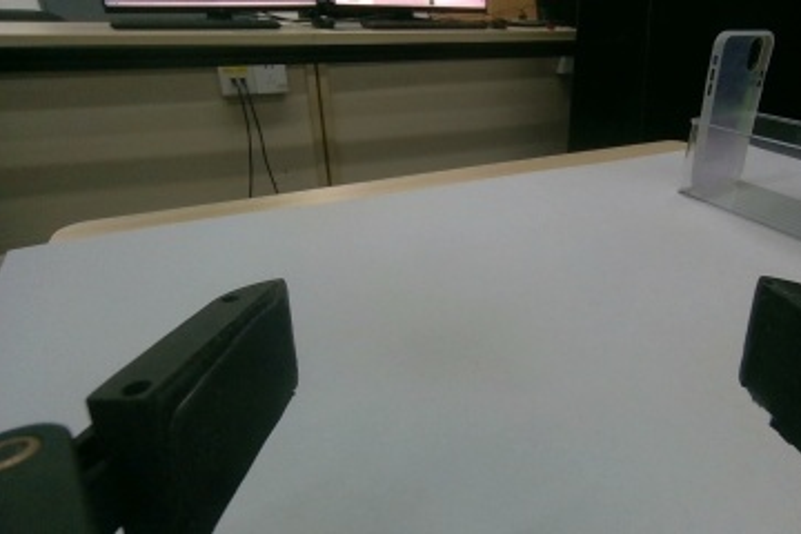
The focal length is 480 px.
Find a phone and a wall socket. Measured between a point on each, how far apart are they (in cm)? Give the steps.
Phone: at (742, 47), depth: about 42.4 cm
Wall socket: at (263, 76), depth: about 128.1 cm
Difference in the image plane: about 84.9 cm
Depth difference = 128.1 - 42.4 = 85.7 cm
Distance = sqrt(difference in the image plane^2 + depth difference^2) = sqrt(84.9^2 + 85.7^2) = 120.6 cm
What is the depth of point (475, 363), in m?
0.25
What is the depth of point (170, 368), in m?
0.06
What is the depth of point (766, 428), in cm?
21.6
